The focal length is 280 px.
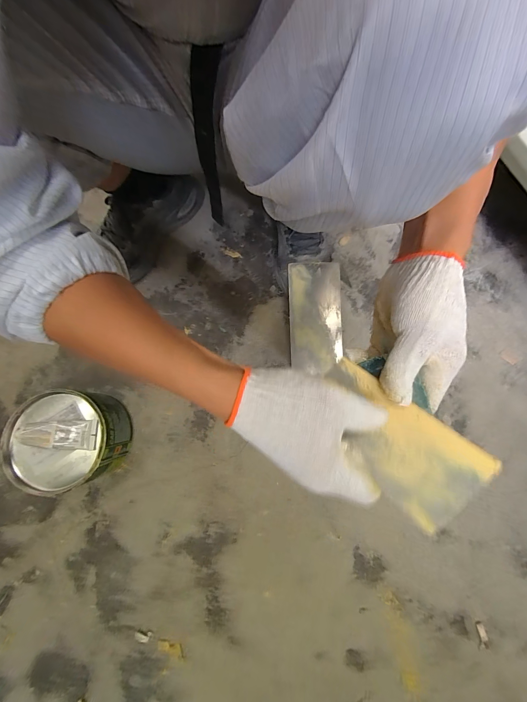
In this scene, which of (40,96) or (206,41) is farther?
(206,41)

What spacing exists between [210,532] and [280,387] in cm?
41.8

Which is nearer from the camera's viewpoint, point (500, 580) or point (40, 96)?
point (40, 96)

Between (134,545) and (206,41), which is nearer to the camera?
(206,41)

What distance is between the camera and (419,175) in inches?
6.40

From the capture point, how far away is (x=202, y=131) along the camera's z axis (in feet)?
1.211

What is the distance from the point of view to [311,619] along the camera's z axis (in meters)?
0.444

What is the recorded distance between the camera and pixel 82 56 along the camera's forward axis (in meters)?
0.255

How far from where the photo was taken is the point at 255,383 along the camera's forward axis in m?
0.202

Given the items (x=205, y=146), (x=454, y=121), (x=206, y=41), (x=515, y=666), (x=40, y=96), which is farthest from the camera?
(x=515, y=666)

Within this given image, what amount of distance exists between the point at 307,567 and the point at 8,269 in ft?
1.829

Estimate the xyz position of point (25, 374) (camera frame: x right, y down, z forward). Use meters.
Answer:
(-0.450, 0.045, 0.524)

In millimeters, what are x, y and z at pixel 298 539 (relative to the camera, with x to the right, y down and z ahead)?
(60, 322, 465)

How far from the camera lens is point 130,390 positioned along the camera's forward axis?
512mm

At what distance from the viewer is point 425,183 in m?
0.165

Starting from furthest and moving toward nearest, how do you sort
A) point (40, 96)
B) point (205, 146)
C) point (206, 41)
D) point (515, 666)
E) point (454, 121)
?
point (515, 666), point (205, 146), point (206, 41), point (40, 96), point (454, 121)

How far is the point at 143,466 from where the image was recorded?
0.494m

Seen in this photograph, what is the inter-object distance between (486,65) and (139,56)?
34.2 cm

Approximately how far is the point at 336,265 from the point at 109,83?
1.293 feet

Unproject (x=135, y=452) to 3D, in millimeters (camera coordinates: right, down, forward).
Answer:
(-230, 184, 496)

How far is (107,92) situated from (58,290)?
228mm

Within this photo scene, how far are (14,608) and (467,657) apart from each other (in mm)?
748

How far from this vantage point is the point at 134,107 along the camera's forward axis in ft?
1.024
